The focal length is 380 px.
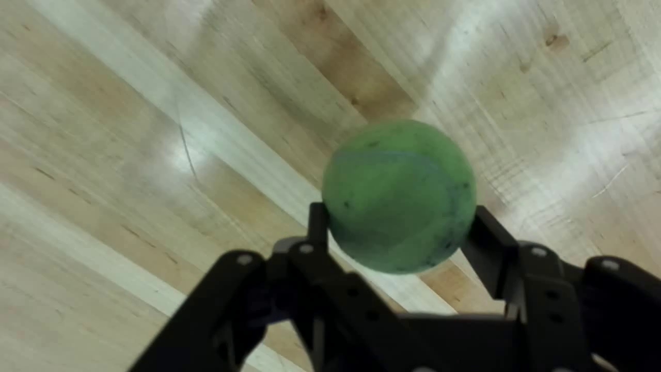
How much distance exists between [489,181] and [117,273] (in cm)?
25.9

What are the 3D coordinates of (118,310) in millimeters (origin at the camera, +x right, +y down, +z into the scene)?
(-157, 92, 281)

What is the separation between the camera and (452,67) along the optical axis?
0.690 ft

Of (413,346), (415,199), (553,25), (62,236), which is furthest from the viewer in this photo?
(62,236)

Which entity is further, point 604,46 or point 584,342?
point 604,46

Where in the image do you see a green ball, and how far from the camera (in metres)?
(400,191), 0.142 metres

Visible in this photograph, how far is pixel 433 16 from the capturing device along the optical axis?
19.8 cm

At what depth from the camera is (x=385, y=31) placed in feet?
0.659

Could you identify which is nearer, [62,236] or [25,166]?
[25,166]

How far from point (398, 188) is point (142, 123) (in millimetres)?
156

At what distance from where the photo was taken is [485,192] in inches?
9.69

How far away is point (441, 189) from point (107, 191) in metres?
0.203

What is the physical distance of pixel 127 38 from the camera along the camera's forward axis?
0.643 ft

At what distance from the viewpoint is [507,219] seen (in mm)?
256

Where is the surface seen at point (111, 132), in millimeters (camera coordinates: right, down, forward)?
(-125, -31, 217)

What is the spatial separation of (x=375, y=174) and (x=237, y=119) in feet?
0.350

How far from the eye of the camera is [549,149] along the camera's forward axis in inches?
9.19

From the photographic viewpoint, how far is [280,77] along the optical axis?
208 millimetres
